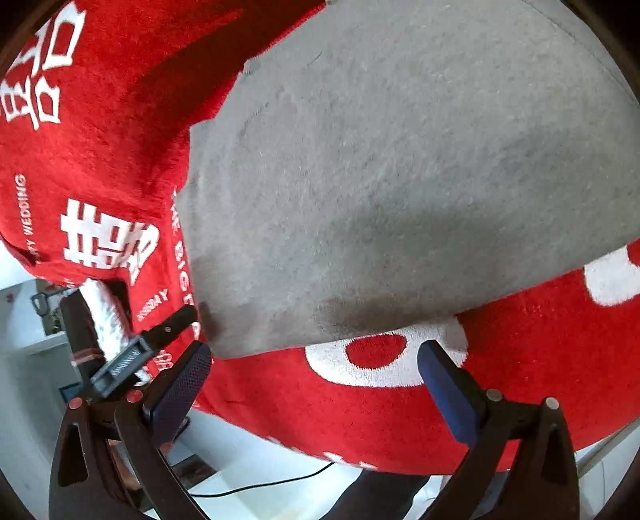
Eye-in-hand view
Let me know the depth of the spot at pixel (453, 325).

Roughly 0.111 metres from the viewpoint.

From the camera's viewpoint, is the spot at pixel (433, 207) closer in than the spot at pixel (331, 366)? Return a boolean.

True

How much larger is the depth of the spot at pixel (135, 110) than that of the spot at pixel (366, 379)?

The gap is 0.041 metres.

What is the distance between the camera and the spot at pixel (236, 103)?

0.207 metres.

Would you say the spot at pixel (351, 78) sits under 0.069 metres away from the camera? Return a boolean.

False

